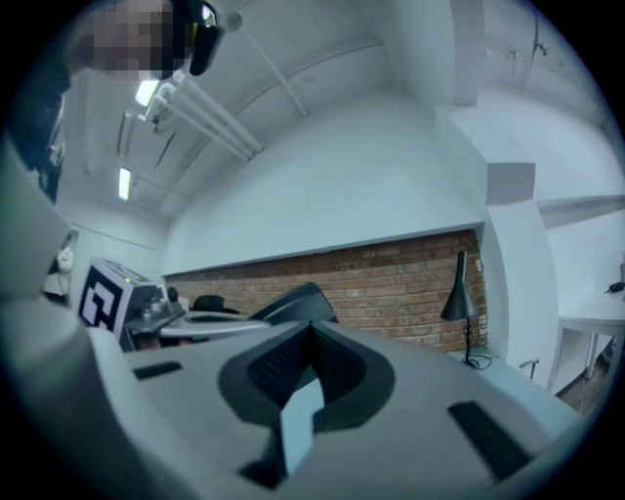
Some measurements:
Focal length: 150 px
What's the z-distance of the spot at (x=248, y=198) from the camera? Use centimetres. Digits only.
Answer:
132.2
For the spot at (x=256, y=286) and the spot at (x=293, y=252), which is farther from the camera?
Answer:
spot at (x=256, y=286)
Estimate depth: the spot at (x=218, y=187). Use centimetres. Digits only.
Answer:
178.7
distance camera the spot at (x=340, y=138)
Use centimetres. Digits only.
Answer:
99.5
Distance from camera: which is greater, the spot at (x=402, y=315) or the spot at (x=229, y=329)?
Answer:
spot at (x=402, y=315)
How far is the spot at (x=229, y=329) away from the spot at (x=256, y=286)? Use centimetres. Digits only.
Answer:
118.9
